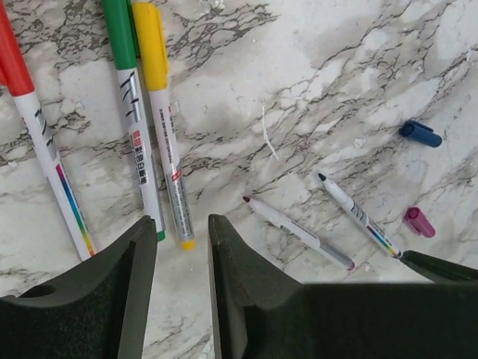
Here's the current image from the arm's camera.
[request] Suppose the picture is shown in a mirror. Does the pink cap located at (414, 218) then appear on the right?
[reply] no
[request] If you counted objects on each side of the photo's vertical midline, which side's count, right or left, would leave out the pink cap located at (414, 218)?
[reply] left
